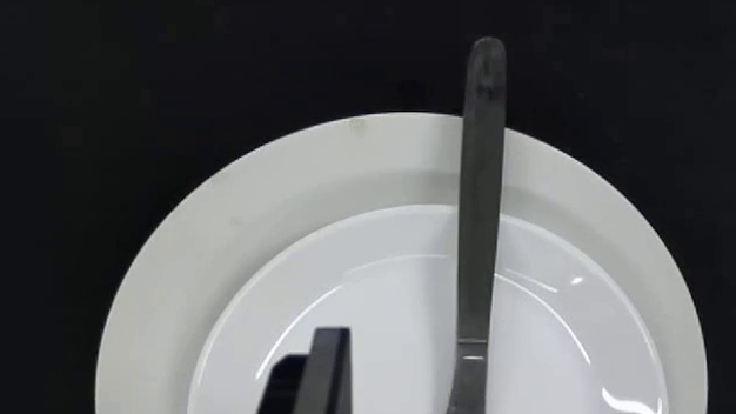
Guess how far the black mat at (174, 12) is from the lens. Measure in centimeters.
Approximately 31.2 centimeters.
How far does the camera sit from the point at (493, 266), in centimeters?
Approximately 30.6 centimeters.
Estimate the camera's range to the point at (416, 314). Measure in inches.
Approximately 12.9 inches.
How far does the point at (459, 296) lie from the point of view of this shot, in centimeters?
Approximately 31.1 centimeters.
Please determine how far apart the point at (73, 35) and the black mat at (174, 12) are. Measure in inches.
Approximately 1.5 inches.
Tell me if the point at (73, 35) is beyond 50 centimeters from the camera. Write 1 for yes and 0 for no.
0
